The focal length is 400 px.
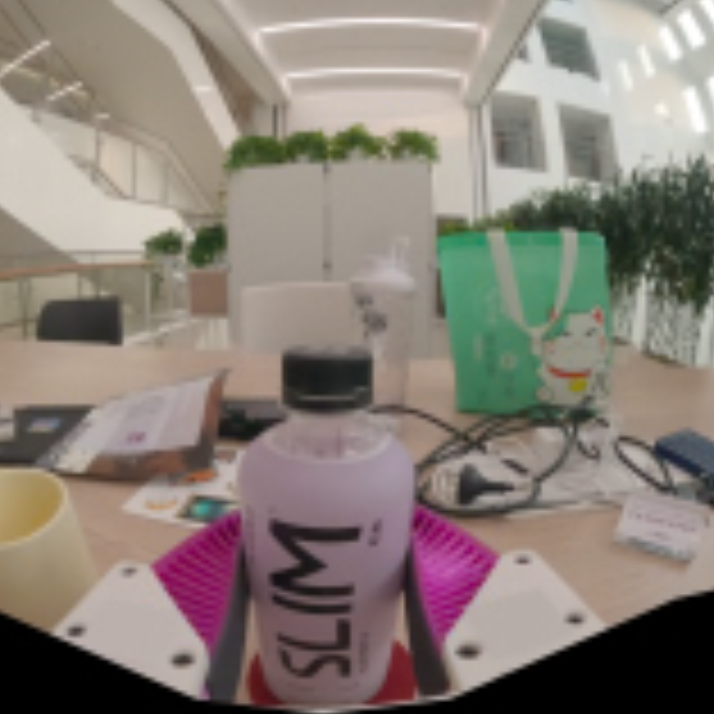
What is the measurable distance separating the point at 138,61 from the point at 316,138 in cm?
353.7

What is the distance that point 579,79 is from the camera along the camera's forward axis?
467.6cm

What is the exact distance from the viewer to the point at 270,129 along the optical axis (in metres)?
6.99

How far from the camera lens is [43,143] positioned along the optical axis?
2702mm

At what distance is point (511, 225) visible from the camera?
4622 mm

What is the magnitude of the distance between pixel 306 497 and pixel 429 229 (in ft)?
9.41

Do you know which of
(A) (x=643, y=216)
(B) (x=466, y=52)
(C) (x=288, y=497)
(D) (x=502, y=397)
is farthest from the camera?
(B) (x=466, y=52)

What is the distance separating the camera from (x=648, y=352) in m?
2.63

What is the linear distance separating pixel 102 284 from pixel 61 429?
4.51 m

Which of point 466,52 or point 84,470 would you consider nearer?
point 84,470

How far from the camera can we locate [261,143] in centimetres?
279.0

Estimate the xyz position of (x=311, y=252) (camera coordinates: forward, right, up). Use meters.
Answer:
(2.872, -0.331, 0.777)

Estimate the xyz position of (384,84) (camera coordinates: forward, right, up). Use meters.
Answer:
(6.505, 0.653, 5.387)

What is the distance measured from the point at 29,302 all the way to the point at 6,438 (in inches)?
163.46

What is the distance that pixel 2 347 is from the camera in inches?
36.42

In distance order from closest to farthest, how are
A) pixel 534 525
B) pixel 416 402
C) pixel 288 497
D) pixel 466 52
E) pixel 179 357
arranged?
pixel 288 497 < pixel 534 525 < pixel 416 402 < pixel 179 357 < pixel 466 52

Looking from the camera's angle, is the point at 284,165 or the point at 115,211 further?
the point at 115,211

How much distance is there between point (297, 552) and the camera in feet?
0.31

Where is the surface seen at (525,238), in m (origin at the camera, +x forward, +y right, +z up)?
(0.484, 0.229, 0.157)

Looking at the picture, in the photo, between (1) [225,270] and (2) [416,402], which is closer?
(2) [416,402]

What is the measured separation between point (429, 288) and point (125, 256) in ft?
12.39

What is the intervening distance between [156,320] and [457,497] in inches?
136.26

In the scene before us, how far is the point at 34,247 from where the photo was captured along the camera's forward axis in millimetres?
2923
